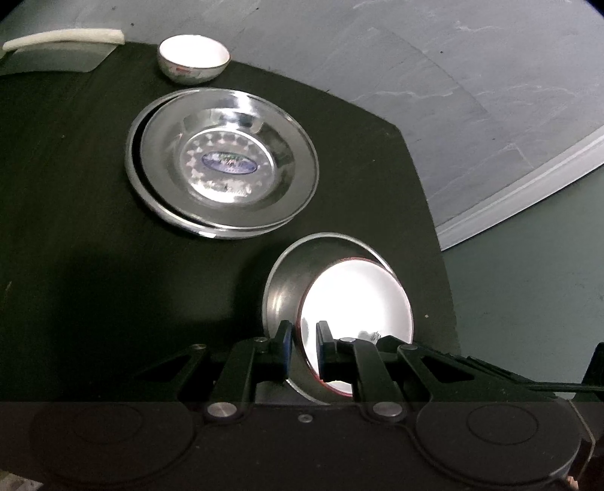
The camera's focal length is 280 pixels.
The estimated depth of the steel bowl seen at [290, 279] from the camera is nineteen centimetres.
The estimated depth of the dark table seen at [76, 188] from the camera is seventeen centimetres.
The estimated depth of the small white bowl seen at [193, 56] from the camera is twenty-six centimetres.
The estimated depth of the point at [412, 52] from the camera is thirty-two centimetres.
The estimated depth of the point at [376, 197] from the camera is thirty-five centimetres.
